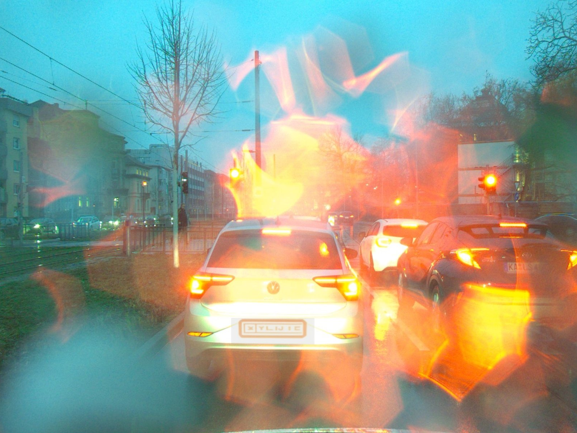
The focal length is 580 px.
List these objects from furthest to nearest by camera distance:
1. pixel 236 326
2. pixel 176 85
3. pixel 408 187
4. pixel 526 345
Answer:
pixel 176 85 → pixel 408 187 → pixel 526 345 → pixel 236 326

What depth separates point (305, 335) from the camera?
16.4ft

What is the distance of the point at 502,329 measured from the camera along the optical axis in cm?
650

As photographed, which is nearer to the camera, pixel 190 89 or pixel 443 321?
pixel 443 321

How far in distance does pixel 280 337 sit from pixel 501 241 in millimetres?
3101

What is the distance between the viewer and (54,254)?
22814mm

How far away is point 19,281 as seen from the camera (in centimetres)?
1233

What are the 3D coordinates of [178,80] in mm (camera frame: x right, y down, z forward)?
(-2708, -3212, 14531)

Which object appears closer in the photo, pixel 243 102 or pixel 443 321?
pixel 443 321

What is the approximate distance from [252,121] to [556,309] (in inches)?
1034

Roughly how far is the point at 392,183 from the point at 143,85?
648 cm

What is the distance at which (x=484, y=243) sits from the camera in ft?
21.9

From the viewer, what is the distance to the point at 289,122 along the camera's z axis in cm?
3155

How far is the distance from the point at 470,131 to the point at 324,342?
3.27 m

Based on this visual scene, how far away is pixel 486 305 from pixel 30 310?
21.5ft

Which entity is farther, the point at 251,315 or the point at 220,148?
the point at 220,148

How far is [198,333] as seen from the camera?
16.7ft

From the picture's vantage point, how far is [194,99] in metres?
14.4

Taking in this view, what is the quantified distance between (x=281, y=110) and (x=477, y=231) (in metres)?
25.5

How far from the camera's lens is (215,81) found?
559 inches

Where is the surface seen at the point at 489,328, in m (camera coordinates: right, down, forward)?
(2.30, 1.22, 6.56)

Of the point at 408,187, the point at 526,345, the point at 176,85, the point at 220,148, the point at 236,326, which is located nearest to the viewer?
the point at 236,326

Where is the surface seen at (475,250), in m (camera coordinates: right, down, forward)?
(2.19, 0.38, 6.75)
